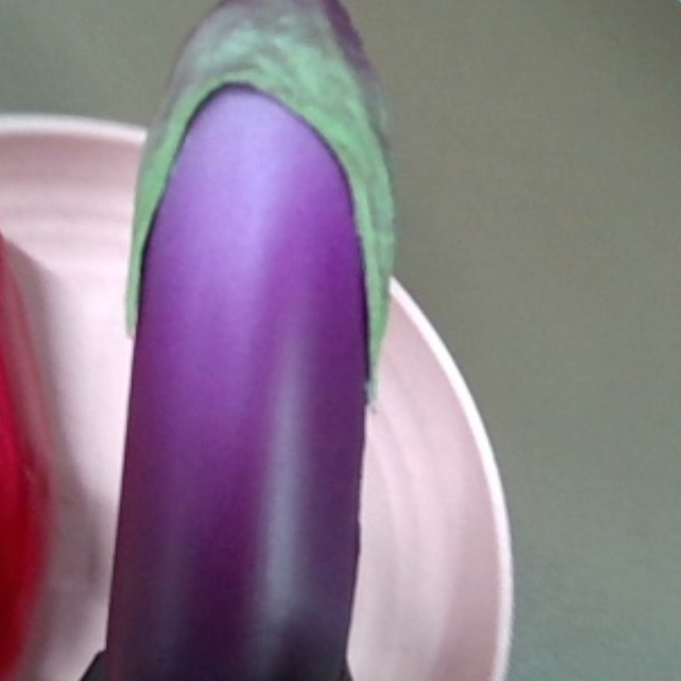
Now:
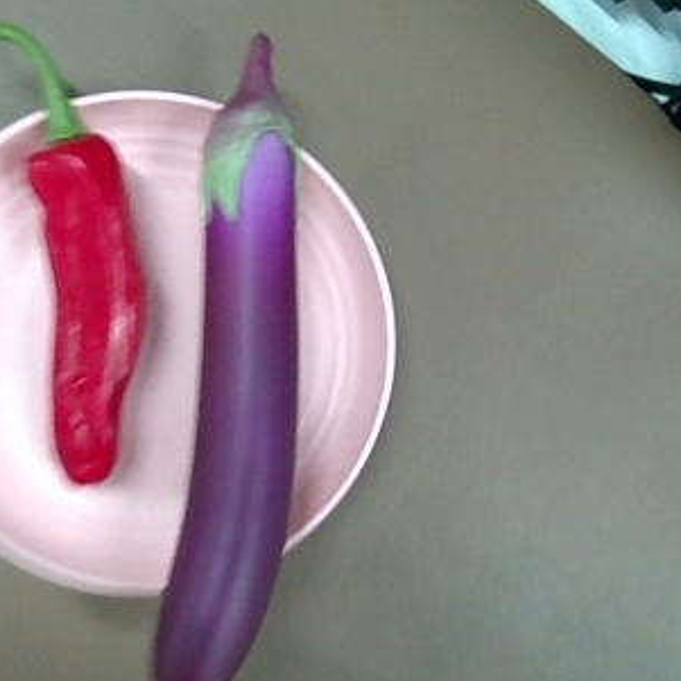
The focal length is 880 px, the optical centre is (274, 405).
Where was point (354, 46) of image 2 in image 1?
[401, 57]
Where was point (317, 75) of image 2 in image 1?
hidden
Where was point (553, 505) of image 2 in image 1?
out of view
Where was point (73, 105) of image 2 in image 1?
out of view
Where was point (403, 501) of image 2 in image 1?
out of view
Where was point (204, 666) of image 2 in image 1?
out of view
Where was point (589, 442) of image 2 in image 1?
out of view
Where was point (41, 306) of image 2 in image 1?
out of view
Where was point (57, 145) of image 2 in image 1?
out of view
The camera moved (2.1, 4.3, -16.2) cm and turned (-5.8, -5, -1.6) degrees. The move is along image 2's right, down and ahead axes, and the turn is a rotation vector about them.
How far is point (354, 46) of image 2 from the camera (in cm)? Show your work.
Same point in image 1: (401, 57)
Lens distortion: small
Without the rotation = (401, 57) rotated by (5.8, 5, 1.6) degrees = (500, -53)
Disparity in x = 500 - 354 = 146 px
Pixels from centre = 500 - 274 = 226 px
Depth = (focal length * move right - pixels from centre * move ahead) / disparity = (880 * 2.1 - 226 * (-16.2)) / 146 = (1848 - (-3661.2)) / 146 = 5509.2 / 146 = 37.7 cm
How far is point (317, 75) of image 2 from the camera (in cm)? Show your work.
Same point in image 1: hidden, so can't triangulate
Estimated depth ≈ 37.4 cm
